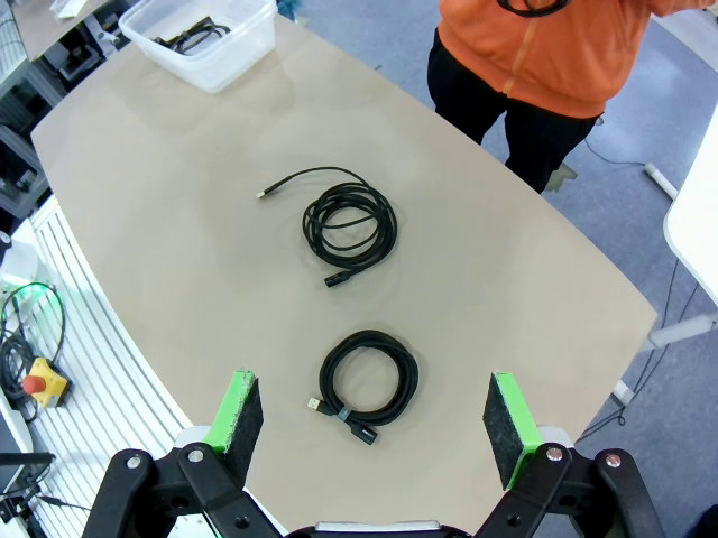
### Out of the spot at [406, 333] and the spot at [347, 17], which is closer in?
spot at [406, 333]

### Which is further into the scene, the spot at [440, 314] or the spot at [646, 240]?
spot at [646, 240]

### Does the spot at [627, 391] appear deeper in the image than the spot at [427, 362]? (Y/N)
Y

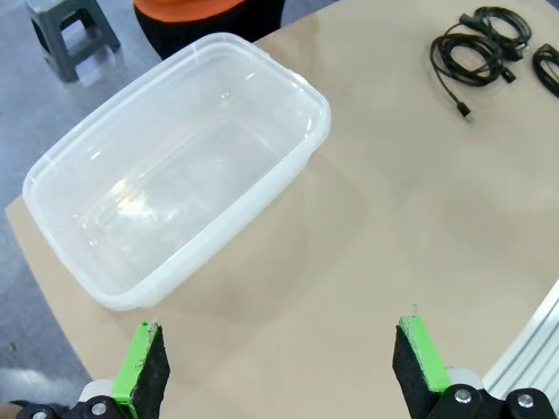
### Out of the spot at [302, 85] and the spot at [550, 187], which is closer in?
spot at [302, 85]

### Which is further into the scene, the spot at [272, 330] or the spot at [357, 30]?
spot at [357, 30]

